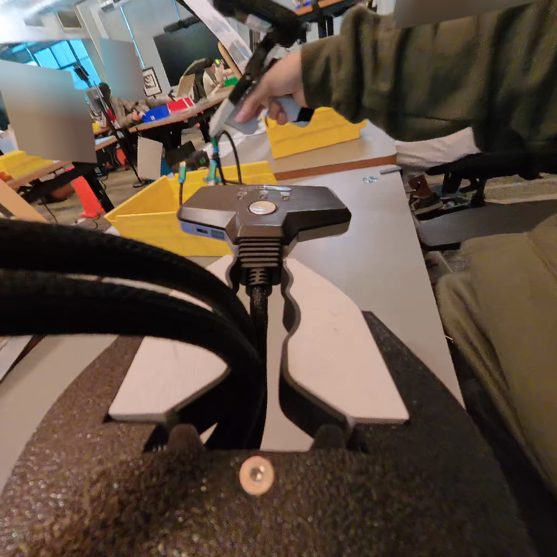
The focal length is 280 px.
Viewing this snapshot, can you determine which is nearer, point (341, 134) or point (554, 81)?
point (554, 81)

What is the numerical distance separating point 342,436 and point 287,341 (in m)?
0.029

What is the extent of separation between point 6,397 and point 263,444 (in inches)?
14.52

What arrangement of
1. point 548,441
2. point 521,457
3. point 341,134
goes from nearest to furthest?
point 548,441 < point 521,457 < point 341,134

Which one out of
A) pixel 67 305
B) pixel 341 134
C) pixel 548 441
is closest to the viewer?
pixel 67 305

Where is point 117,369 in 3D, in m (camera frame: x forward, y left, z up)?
(0.069, 0.042, -0.024)

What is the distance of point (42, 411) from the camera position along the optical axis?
0.321 metres

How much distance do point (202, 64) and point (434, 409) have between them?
4.220 metres

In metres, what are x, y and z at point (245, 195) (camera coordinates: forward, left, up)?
(0.168, 0.021, 0.049)

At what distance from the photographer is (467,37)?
308mm

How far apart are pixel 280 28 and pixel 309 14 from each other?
8.695 feet

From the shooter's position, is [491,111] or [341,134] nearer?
[491,111]

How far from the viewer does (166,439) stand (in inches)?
2.39

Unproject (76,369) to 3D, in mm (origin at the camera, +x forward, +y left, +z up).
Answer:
(365, 283, -127)

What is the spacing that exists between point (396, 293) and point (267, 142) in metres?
0.925

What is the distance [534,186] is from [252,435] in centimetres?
242.0

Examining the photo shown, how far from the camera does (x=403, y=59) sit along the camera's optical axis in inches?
13.28

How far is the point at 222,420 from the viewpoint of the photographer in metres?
0.078

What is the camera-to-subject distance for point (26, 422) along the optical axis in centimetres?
31.2

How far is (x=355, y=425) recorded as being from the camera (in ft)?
0.204

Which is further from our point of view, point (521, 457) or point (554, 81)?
point (554, 81)

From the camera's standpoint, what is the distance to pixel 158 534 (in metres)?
0.040

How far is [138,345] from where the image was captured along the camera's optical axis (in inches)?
3.01
